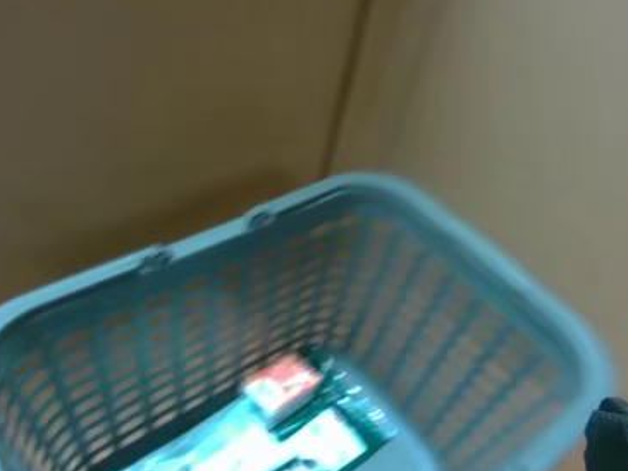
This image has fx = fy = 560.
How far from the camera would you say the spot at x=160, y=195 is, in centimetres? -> roughly 60.4 cm
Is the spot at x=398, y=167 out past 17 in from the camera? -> yes
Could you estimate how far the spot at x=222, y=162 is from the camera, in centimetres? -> roughly 63.7 cm
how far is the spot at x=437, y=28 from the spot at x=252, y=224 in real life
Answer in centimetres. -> roughly 36.0 cm
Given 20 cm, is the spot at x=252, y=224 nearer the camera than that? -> no
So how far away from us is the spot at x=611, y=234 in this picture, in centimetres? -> roughly 60.7 cm
